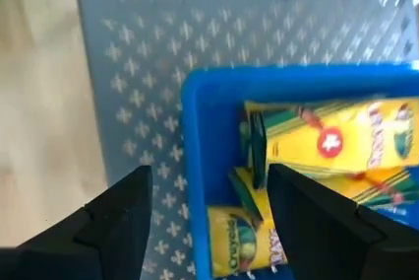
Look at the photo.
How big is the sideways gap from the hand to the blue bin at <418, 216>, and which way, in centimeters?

11.9 cm to the right

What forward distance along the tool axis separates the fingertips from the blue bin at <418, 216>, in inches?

2.1 in

